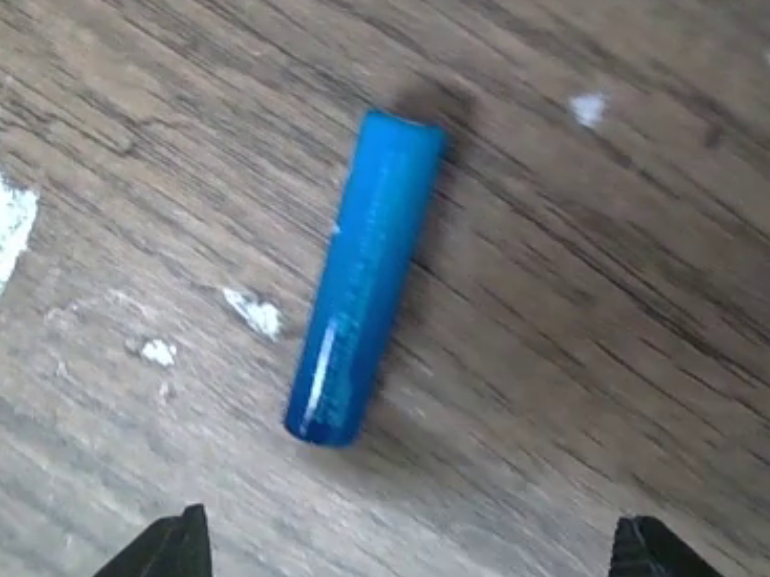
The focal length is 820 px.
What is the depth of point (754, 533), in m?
0.106
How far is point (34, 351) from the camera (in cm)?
12.3
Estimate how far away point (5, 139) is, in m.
0.117
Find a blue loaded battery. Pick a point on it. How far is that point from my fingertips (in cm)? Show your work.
Where the fingertips would meet: at (443, 568), depth ≈ 9.5 cm
Blue loaded battery: at (395, 168), depth ≈ 9.7 cm
Forward = object depth − fingertip depth = 9.7 − 9.5 = 0.2 cm
Right of the fingertips ≈ -0.6 cm
Down from the fingertips ≈ -4.7 cm
Distance = √(forward² + right² + down²) = √(0.2² + (-0.6)² + (-4.7)²) = 4.7 cm
